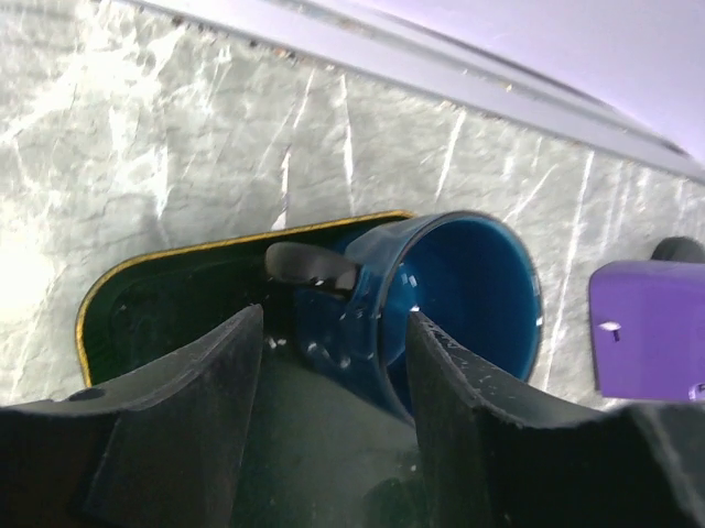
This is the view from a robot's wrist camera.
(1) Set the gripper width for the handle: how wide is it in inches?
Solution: About 0.5 in.
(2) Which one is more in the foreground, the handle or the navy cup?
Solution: The handle.
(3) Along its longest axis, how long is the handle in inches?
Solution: It comes to about 1.3 in.
